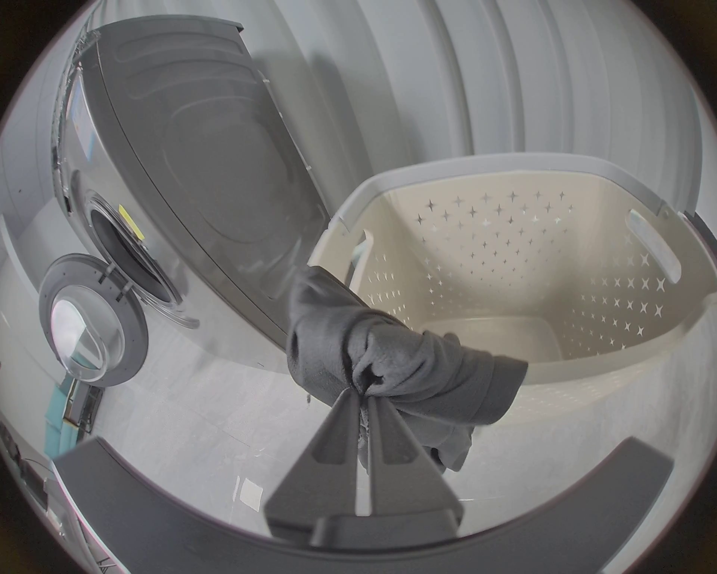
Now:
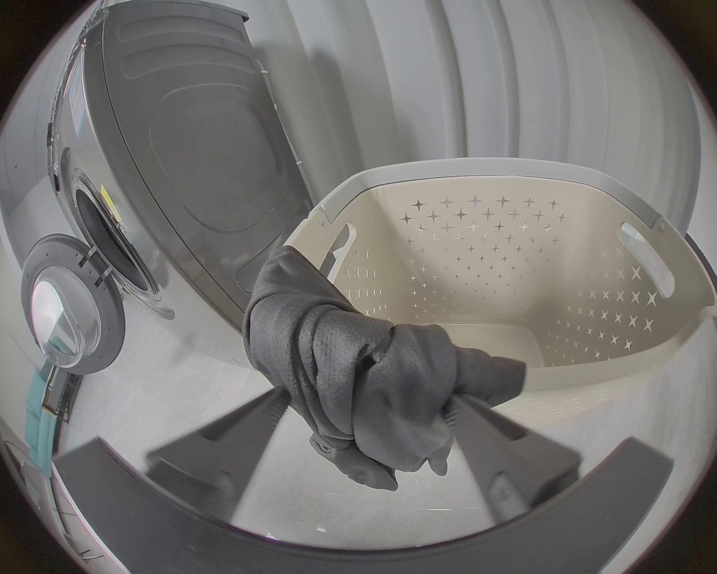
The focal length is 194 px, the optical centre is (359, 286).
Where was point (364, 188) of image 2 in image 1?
[377, 193]
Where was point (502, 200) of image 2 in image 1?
[512, 195]
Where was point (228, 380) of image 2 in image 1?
[252, 383]
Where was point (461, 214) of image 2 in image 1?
[472, 212]
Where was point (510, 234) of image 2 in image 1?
[522, 228]
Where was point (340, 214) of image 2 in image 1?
[357, 221]
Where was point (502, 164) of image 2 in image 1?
[509, 160]
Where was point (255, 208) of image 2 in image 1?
[271, 217]
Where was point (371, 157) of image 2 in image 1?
[378, 156]
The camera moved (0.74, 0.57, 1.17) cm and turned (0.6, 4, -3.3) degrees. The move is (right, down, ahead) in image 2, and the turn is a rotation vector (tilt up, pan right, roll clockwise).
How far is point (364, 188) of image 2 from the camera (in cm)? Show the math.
In image 1: (377, 193)
Lens distortion: small
With the camera's turn undone = (377, 193) rotated by (-0.6, -4, 3.3) degrees = (369, 197)
Disparity in y = 197 − 188 = 9 px, too small to triangulate
Depth ≈ 24.2 cm
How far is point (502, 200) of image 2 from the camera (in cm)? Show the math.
In image 1: (512, 195)
Lens distortion: too large to triangulate
Depth ≈ 21.2 cm
